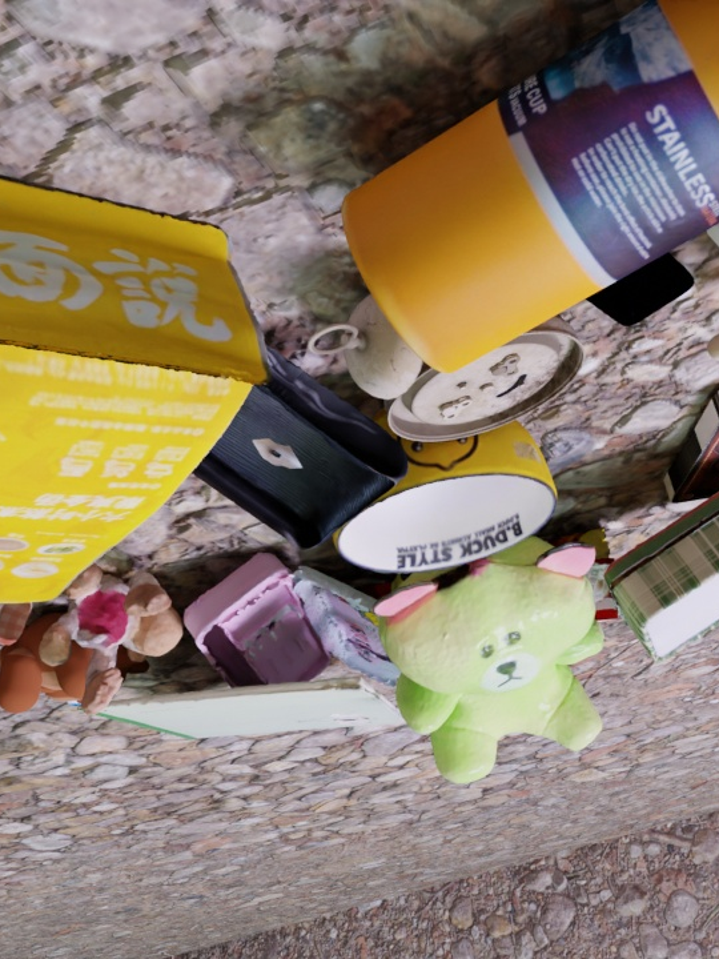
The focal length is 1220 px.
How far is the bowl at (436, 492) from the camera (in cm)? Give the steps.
Opposite edges: (334, 537), (556, 503)
Actual size ≈ 11.8 cm
Apparent size = √((556 - 334)² + (537 - 503)²) = 225 px
Distance from the camera = focal length · actual size / apparent size = 1220 · 11.8 / 225 = 64.0 cm
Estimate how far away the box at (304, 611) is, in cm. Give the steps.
Opposite edges: (184, 623), (373, 622)
Actual size ≈ 13.0 cm
Apparent size = √((373 - 184)² + (623 - 622)²) = 189 px
Distance from the camera = focal length · actual size / apparent size = 1220 · 13.0 / 189 = 83.9 cm
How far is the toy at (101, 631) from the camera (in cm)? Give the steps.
Opposite edges: (46, 673), (155, 578)
Actual size ≈ 8.9 cm
Apparent size = √((155 - 46)² + (673 - 578)²) = 145 px
Distance from the camera = focal length · actual size / apparent size = 1220 · 8.9 / 145 = 74.9 cm
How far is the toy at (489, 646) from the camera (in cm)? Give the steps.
Opposite edges: (480, 560), (480, 779)
Actual size ≈ 13.8 cm
Apparent size = 779 - 560 = 219 px
Distance from the camera = focal length · actual size / apparent size = 1220 · 13.8 / 219 = 76.9 cm
